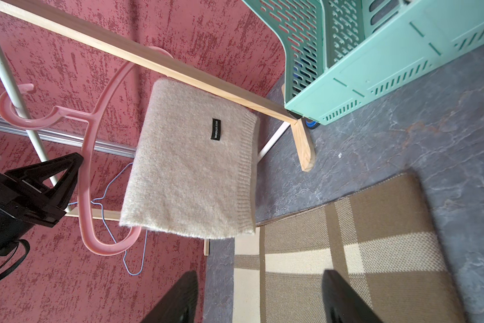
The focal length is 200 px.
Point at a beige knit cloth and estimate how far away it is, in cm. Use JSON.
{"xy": [189, 195], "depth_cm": 39.0}
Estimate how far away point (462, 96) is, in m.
0.19
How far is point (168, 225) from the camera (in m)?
0.37
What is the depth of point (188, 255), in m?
0.80
